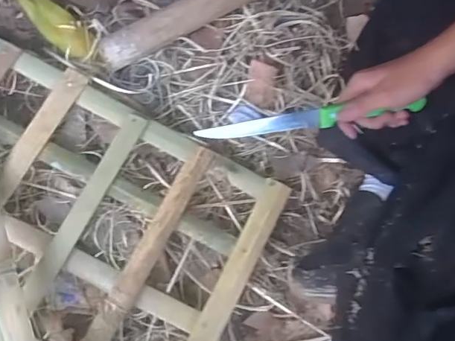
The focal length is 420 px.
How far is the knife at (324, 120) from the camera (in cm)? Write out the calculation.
Opposite edges: (200, 137), (425, 98)
Real span parallel to the image plane ≈ 26.0 cm
Span in pixels = √((425 - 200)² + (137 - 98)²) = 228 px
Depth = focal length × real span / span in pixels = 420 × 26.0 / 228 = 47.9 cm
